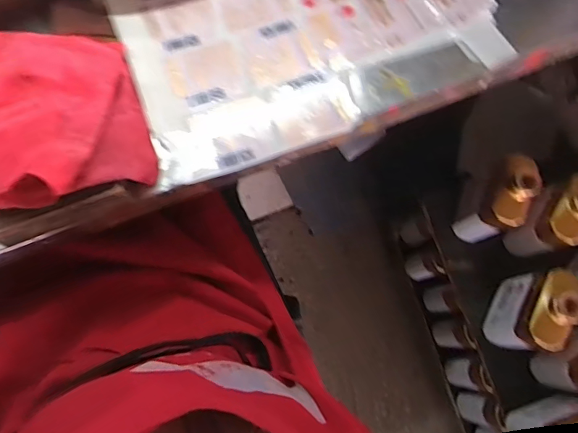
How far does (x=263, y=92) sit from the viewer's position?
484 millimetres

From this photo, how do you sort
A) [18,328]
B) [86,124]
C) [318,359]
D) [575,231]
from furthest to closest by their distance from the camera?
1. [318,359]
2. [575,231]
3. [18,328]
4. [86,124]

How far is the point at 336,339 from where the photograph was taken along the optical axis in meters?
1.055

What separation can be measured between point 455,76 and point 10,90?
43.7cm

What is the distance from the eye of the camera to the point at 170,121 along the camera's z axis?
1.514 feet

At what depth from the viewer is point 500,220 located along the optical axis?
2.312 ft

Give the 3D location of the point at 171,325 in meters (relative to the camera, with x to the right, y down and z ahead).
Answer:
(-0.131, 0.122, 0.512)

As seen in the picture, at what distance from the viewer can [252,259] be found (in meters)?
0.557

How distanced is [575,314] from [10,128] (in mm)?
706

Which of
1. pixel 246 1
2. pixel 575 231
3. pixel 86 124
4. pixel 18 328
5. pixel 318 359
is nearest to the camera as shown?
pixel 86 124

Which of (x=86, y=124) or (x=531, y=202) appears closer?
(x=86, y=124)

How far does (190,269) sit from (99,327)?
0.114 metres

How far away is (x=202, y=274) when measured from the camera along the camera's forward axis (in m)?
0.532

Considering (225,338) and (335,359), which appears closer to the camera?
(225,338)

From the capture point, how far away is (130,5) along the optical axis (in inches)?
19.69

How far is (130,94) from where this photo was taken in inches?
17.74

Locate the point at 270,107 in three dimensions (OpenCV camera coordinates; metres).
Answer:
(-0.019, -0.113, 0.479)

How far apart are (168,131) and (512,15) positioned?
0.414 metres

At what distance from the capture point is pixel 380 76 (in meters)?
0.501

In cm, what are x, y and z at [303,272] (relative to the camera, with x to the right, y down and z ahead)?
(3.2, 12.8, 106.9)

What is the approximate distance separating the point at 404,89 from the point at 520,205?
0.325 meters

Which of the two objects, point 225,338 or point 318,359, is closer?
point 225,338

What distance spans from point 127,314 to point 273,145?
246 millimetres
